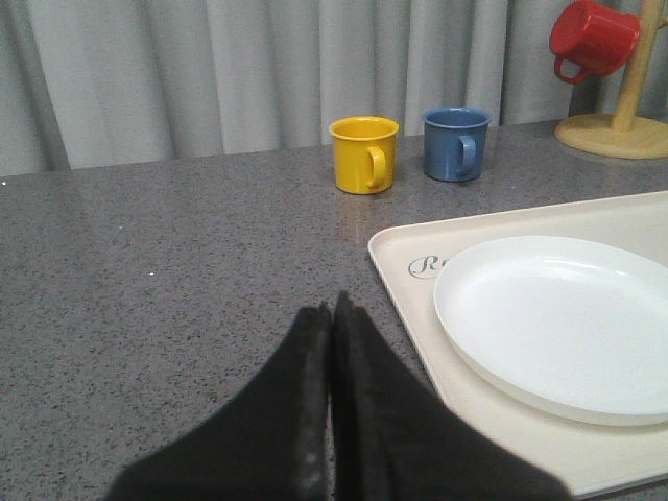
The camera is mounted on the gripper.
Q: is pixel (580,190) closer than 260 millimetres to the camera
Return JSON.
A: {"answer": false}
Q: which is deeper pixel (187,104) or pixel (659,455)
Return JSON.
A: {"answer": "pixel (187,104)"}
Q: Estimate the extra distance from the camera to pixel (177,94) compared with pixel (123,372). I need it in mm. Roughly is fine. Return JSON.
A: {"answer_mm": 341}
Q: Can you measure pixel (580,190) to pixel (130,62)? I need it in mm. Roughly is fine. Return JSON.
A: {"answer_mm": 552}
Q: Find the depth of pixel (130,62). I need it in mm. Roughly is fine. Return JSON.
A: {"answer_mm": 637}
